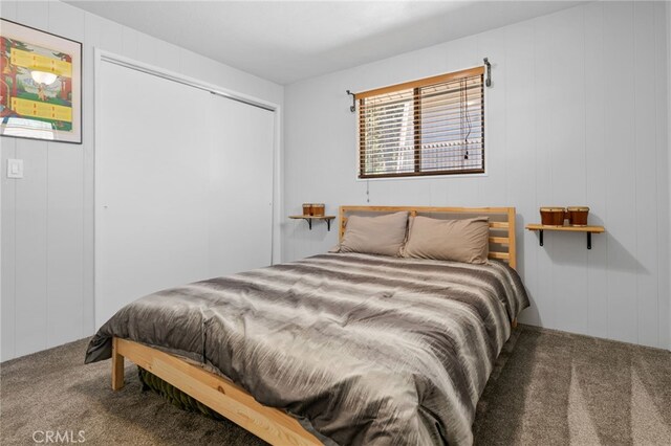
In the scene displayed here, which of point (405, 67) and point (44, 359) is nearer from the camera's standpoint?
point (44, 359)

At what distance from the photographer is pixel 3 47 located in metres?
2.29

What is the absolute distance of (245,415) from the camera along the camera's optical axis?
1.32 meters

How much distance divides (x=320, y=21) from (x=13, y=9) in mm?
2076

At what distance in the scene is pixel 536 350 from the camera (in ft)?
7.89

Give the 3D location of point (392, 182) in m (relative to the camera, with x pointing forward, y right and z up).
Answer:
(3.53, 0.57, 0.41)

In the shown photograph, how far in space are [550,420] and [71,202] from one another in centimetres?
328

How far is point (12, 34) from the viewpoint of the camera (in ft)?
7.61

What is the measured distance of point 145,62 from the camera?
303 cm

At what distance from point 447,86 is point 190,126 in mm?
2450

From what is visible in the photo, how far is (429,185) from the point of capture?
3.31 metres

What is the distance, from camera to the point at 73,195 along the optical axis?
2.61 m

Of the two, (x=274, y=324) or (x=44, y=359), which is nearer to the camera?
(x=274, y=324)

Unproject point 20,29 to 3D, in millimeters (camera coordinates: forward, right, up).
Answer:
(2350, -2105, 1292)

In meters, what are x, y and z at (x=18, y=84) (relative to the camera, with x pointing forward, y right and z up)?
(2.35, -2.12, 0.93)

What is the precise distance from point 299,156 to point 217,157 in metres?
0.96

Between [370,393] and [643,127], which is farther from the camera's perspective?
[643,127]

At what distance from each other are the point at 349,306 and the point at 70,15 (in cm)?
294

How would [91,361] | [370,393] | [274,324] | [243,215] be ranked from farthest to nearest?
[243,215] → [91,361] → [274,324] → [370,393]

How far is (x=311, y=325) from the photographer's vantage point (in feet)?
4.44

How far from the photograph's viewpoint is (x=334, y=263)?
8.84ft

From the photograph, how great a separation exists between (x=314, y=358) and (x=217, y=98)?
326 centimetres

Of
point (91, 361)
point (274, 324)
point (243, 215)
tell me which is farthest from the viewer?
point (243, 215)
